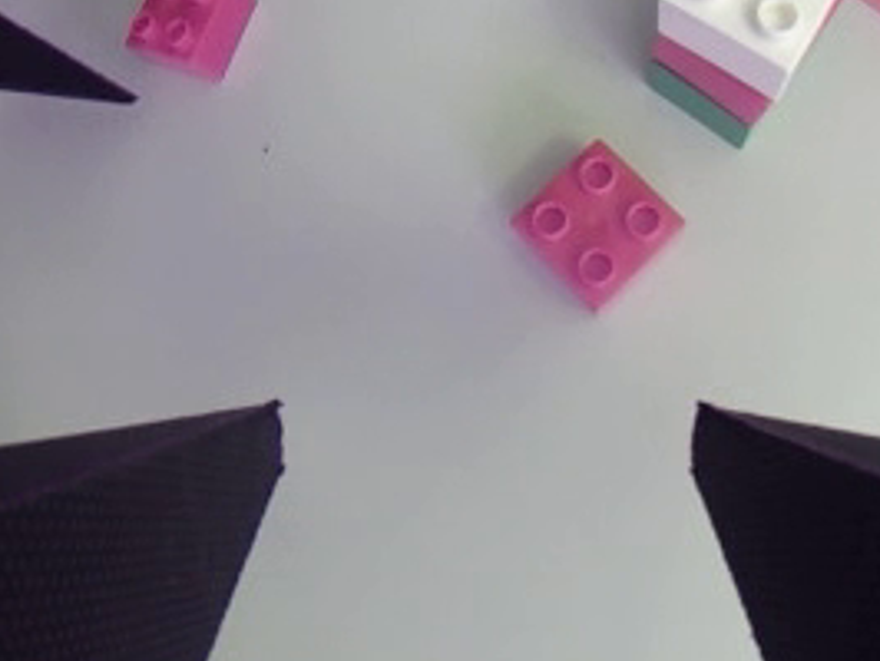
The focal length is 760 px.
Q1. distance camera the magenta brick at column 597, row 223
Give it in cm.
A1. I'd estimate 19.0 cm.

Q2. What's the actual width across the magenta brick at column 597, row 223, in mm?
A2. 31 mm wide.

